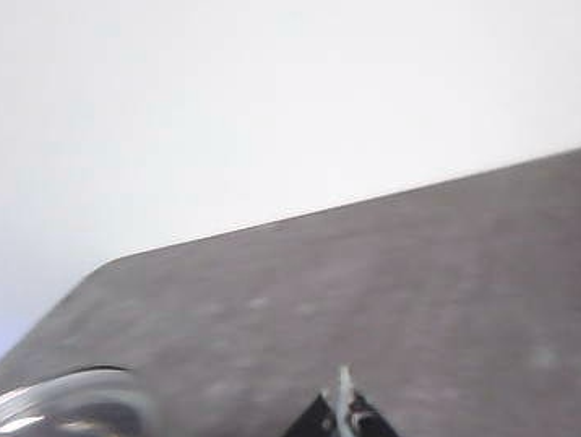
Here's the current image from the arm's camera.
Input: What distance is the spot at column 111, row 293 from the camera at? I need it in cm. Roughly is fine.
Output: 104
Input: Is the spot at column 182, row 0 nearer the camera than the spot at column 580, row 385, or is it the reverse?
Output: spot at column 580, row 385
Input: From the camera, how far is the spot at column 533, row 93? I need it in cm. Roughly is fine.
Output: 77
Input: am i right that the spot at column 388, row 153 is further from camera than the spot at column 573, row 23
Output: Yep.
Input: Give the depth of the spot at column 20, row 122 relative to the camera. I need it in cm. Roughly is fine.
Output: 109
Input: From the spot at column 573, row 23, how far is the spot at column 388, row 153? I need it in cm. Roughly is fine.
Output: 25
